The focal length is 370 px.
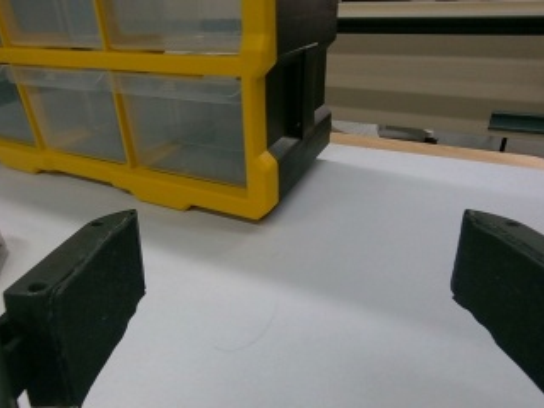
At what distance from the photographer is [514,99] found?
4.016 ft

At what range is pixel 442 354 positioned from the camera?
0.573 feet

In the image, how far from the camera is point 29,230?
0.279 meters

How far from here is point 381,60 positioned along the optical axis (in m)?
1.327

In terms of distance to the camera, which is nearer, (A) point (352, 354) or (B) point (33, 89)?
(A) point (352, 354)

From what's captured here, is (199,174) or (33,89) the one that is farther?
(33,89)

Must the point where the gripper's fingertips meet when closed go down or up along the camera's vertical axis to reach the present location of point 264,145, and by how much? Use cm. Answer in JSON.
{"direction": "up", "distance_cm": 4.6}

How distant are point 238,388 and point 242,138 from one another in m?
0.158

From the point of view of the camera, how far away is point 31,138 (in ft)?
1.207

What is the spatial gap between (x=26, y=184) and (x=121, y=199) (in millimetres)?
111

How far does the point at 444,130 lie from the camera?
4.431ft

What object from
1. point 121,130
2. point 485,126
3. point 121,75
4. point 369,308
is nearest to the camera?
point 369,308

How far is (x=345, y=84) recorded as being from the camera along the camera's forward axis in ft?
4.629

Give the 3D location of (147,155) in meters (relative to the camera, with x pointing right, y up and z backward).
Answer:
(-0.104, 0.040, -0.305)

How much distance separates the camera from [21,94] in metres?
0.333

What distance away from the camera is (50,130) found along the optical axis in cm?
34.9

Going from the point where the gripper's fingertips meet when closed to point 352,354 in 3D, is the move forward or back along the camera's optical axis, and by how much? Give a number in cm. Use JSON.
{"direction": "forward", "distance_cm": 6.3}

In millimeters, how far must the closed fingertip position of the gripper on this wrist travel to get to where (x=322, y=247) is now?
143

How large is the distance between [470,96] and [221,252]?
130.9cm

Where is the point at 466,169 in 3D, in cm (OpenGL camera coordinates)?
(18.6, 3.3, -35.6)

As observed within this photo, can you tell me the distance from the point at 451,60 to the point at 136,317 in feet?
4.450

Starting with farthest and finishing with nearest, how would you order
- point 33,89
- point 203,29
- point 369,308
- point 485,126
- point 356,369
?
point 485,126 → point 33,89 → point 203,29 → point 369,308 → point 356,369

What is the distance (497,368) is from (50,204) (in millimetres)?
336

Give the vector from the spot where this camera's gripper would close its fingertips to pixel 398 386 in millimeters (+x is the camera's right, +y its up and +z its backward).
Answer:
(48, -73, -48)

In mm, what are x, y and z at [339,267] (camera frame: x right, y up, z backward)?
(42, -40, -232)

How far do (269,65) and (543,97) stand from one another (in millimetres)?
1326

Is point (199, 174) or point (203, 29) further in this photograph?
point (199, 174)
